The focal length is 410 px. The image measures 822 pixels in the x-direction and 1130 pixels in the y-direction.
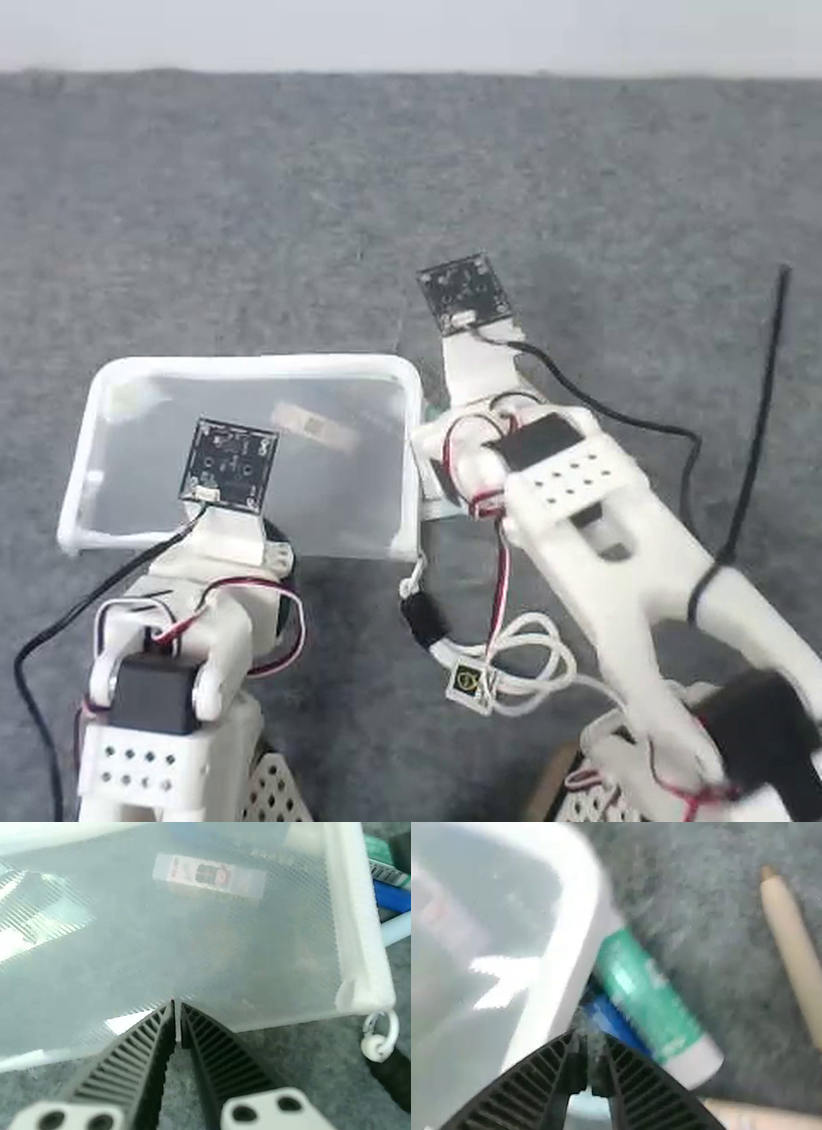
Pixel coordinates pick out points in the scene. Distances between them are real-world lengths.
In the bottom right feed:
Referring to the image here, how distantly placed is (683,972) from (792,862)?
5.9cm

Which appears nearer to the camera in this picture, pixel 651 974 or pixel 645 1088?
pixel 645 1088

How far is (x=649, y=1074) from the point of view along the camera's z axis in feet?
0.371

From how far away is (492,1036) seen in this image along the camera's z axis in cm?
16.9

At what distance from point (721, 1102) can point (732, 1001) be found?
0.128ft

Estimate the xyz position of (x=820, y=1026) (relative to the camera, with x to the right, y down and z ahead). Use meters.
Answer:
(0.075, 0.019, 0.152)

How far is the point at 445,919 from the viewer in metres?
0.172

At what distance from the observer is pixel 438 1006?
173 millimetres

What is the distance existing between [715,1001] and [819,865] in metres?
0.065

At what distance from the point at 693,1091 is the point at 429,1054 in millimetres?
108

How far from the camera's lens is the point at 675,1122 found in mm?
93

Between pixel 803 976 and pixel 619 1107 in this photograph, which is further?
pixel 803 976

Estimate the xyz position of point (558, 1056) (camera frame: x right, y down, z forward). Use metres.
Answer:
(-0.016, 0.023, 0.117)

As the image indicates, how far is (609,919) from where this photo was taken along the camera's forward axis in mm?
150

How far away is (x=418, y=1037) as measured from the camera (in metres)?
0.174

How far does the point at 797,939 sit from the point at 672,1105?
0.292ft

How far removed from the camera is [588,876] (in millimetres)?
135

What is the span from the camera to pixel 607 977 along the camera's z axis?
0.148m

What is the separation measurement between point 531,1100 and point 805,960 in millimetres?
110

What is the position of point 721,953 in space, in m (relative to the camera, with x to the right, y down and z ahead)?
(0.041, -0.009, 0.160)
